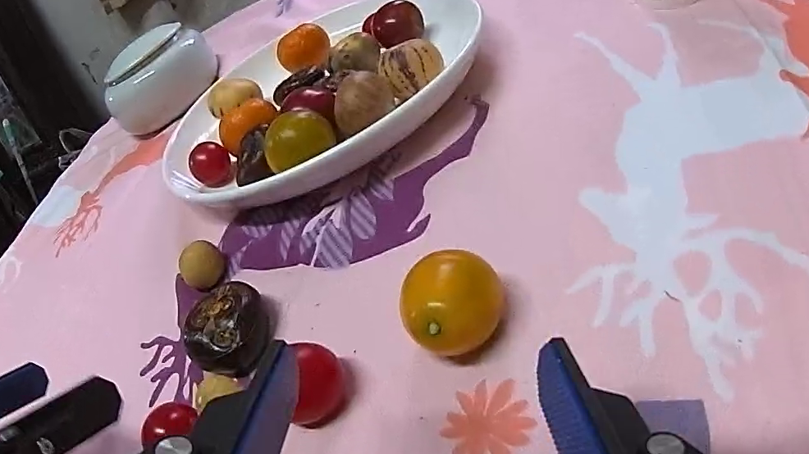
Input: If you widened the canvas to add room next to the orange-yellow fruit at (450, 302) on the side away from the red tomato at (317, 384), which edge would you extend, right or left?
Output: right
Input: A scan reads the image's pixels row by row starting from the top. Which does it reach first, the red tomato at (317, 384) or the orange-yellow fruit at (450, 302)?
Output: the orange-yellow fruit
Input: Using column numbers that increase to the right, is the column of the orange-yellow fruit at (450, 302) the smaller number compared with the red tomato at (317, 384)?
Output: no
